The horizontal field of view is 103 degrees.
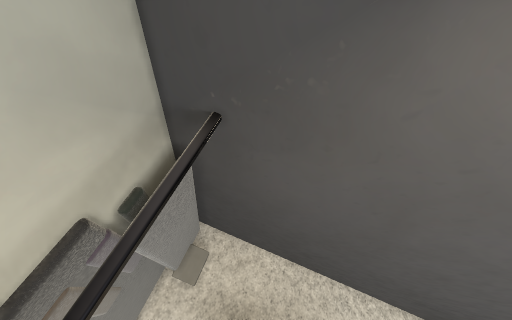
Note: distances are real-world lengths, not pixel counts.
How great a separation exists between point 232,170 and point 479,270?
51.91 inches

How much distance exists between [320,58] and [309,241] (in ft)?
4.440

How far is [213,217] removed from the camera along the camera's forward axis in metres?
1.914

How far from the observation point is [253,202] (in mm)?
1317

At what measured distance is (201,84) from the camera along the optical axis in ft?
2.271

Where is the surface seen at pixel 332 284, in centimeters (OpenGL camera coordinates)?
(80.8, -131.5, -216.0)

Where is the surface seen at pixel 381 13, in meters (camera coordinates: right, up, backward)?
(0.242, 0.282, -0.394)

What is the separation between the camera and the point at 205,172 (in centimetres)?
121.7

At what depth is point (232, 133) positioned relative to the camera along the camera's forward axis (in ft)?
2.756

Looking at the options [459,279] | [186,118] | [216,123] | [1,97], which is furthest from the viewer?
[459,279]

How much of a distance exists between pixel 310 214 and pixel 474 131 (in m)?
0.799

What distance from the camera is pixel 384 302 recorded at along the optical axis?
7.115 ft

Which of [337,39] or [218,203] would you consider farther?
[218,203]

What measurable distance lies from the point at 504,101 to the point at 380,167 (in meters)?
0.324

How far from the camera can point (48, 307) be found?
65.0 centimetres

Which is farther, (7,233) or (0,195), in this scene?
(7,233)

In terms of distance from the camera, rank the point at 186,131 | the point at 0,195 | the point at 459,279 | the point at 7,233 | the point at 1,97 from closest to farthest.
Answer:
the point at 1,97 < the point at 0,195 < the point at 7,233 < the point at 186,131 < the point at 459,279

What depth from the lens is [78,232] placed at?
2.156ft

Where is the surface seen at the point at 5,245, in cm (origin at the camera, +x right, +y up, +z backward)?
(-58.9, -20.1, -48.0)

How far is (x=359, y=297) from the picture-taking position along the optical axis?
2.146 metres

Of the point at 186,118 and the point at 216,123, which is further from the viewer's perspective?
the point at 186,118

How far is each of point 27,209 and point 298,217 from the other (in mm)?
1139

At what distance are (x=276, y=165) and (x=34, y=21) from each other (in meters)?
0.779
